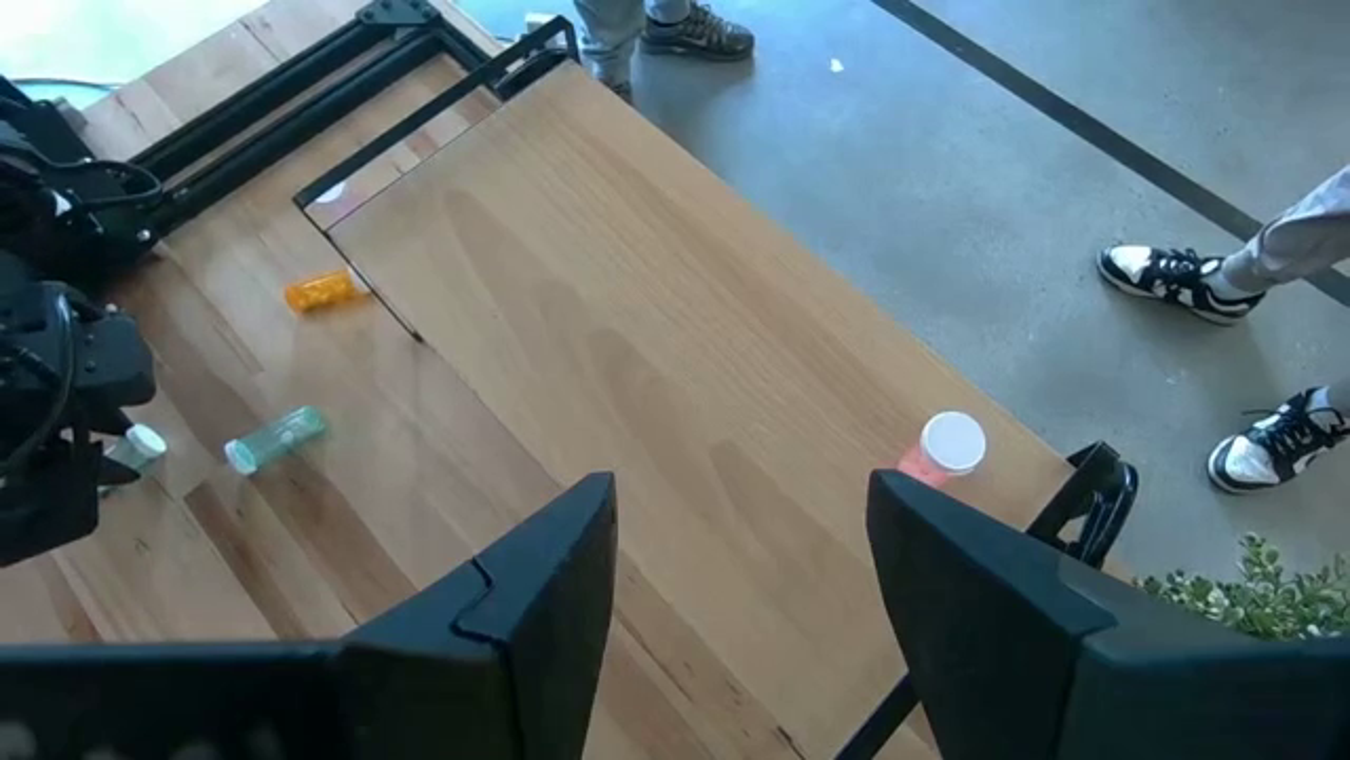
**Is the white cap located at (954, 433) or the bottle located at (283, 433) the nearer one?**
The white cap

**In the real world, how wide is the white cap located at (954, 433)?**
1.0 in

